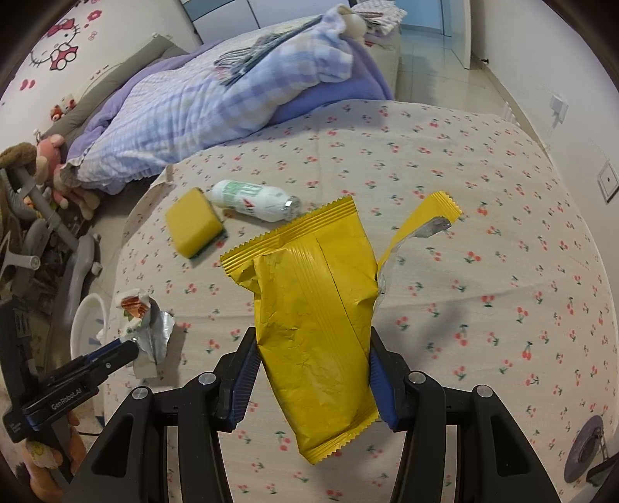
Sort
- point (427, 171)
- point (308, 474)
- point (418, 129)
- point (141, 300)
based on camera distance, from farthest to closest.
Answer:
1. point (418, 129)
2. point (427, 171)
3. point (141, 300)
4. point (308, 474)

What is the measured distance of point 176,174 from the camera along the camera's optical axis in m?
0.37

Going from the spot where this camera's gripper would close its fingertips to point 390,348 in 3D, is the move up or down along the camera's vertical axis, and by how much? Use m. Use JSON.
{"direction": "down", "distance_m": 0.025}

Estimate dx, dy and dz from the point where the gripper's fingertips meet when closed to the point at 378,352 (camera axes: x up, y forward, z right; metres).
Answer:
(0.003, -0.036, 0.027)

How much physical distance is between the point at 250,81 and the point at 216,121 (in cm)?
10.0

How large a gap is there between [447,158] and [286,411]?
0.32 meters

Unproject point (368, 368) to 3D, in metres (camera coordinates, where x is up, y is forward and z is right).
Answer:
(-0.044, 0.100, 0.026)

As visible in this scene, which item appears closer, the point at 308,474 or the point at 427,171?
the point at 308,474

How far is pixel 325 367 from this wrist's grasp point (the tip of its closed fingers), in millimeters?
31

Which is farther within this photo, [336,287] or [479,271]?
[479,271]

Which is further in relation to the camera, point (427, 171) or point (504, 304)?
point (427, 171)

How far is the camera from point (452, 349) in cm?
16.7

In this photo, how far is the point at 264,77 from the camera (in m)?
0.24

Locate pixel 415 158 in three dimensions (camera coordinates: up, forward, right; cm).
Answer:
(14.2, 25.3, 13.0)

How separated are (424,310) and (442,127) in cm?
27.1

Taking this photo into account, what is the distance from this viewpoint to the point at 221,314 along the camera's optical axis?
22.9 centimetres

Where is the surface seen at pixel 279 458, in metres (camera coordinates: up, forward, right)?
(-0.160, 0.158, -0.028)

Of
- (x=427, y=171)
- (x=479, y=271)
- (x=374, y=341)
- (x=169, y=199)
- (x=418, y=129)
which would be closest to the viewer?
(x=374, y=341)

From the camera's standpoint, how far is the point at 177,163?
0.39m

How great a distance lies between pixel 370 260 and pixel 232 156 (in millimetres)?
331

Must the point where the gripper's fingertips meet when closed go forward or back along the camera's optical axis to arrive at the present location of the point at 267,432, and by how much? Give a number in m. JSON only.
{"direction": "forward", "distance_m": 0.042}

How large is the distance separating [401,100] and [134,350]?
4.282ft

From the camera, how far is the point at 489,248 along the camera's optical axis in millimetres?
190

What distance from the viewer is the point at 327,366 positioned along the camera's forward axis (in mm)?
99

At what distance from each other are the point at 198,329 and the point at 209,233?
108 mm

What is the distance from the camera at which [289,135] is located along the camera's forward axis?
320mm

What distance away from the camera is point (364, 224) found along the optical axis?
0.23 metres
